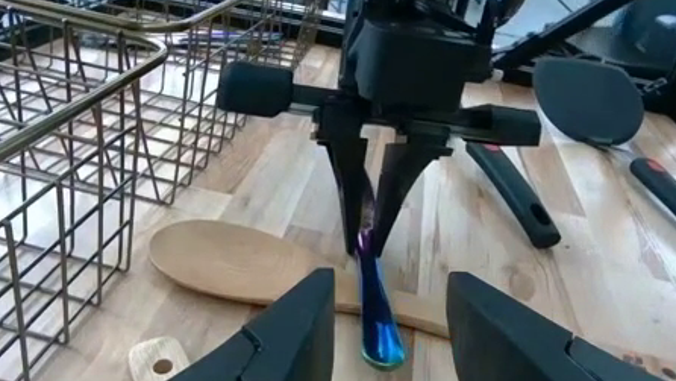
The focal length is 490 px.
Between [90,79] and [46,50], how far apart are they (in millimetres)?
89

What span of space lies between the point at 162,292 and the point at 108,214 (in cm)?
8.0

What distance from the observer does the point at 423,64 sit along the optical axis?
23.5 centimetres

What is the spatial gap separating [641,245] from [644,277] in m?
0.04

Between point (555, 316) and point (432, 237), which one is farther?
point (432, 237)

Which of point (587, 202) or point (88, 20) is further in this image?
point (587, 202)

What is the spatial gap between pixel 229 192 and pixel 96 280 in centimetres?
11.8

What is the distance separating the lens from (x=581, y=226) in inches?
15.32

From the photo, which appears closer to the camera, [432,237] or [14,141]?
[14,141]

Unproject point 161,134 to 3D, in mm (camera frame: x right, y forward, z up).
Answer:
(-149, 419, 47)

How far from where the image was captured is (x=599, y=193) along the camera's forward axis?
0.44 meters

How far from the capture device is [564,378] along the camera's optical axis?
0.199ft

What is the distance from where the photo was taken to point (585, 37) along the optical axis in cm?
67.1

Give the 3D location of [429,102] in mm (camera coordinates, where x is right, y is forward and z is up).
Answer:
(45, 245, 43)

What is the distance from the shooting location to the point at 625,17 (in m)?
0.68

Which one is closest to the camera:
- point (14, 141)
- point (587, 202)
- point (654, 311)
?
point (14, 141)

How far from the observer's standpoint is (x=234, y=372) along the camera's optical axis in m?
0.06

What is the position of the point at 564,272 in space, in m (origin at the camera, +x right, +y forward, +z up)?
(0.159, 0.336, -0.057)

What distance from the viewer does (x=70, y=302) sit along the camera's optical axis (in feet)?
0.83

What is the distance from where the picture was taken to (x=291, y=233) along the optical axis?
1.091ft

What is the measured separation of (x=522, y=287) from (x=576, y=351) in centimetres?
26.8

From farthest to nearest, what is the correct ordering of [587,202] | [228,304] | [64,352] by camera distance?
[587,202] > [228,304] > [64,352]

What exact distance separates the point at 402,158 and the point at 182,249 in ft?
0.46
